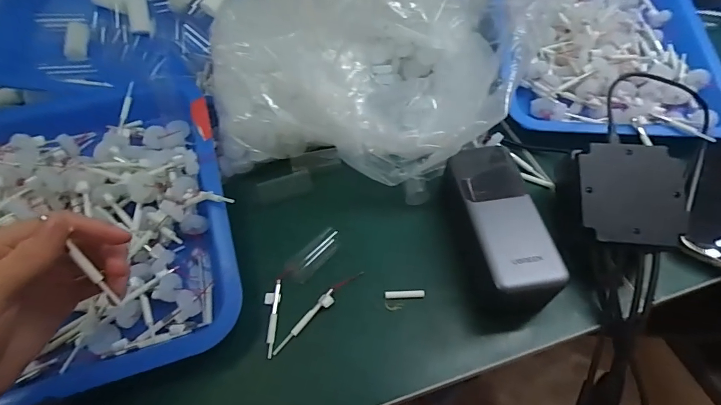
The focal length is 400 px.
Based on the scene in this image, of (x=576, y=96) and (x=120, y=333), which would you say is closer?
(x=120, y=333)

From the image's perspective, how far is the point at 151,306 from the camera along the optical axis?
0.300 m

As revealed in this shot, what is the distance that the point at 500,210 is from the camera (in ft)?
1.002

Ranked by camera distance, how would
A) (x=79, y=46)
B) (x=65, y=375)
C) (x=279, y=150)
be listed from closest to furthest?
1. (x=65, y=375)
2. (x=279, y=150)
3. (x=79, y=46)

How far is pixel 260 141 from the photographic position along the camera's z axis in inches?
14.37

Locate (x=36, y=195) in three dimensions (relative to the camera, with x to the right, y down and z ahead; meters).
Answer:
(-0.255, -0.006, 0.311)

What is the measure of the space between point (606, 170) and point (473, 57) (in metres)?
0.194

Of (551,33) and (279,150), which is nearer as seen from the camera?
(279,150)

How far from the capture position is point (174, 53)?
449 mm

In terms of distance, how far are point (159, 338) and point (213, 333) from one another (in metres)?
0.043

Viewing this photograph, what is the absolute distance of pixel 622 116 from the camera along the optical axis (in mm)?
393

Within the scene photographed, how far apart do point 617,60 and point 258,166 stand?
1.230 ft

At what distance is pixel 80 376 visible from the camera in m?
0.272

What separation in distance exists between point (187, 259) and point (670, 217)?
0.372 metres

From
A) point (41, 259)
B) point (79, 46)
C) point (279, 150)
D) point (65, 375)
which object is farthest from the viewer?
point (79, 46)

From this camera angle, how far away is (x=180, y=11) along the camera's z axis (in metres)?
0.469

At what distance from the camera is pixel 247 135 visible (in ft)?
1.200

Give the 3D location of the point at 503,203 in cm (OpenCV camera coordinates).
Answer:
(11.0, 0.1, 31.0)

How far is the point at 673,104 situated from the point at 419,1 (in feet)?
0.909

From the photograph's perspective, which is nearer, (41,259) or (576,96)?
(41,259)

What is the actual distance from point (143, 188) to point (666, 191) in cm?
40.1

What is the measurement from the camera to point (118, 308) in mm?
295

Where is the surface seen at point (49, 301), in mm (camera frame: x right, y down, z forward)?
(-177, 56, 224)
